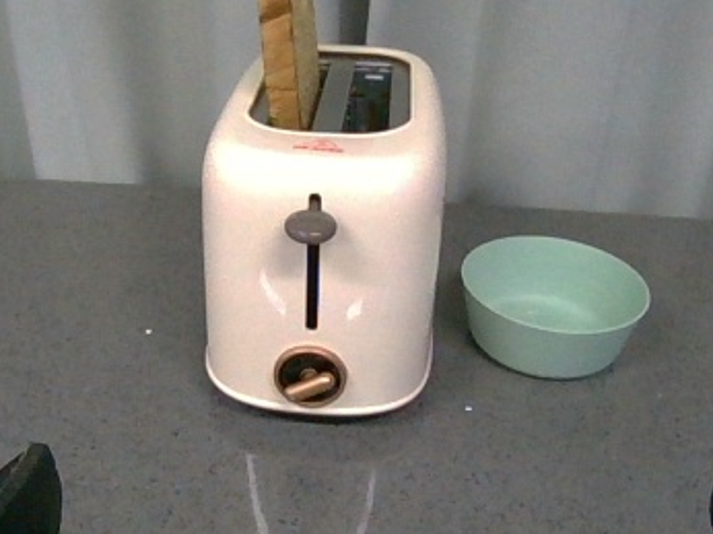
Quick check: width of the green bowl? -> 11.2 centimeters
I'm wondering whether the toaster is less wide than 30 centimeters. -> yes
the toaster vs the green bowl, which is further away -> the green bowl
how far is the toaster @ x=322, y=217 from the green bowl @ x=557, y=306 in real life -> 26.2 centimeters
